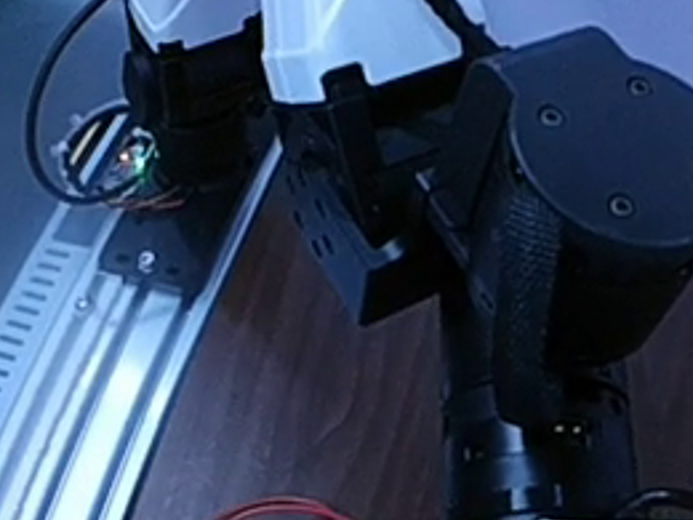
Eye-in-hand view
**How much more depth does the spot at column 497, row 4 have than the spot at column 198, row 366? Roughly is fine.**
~16cm

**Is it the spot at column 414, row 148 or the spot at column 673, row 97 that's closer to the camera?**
the spot at column 673, row 97

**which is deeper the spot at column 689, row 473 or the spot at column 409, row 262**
the spot at column 689, row 473

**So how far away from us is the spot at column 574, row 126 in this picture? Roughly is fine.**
~20cm

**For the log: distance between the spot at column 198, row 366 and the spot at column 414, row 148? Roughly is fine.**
~29cm

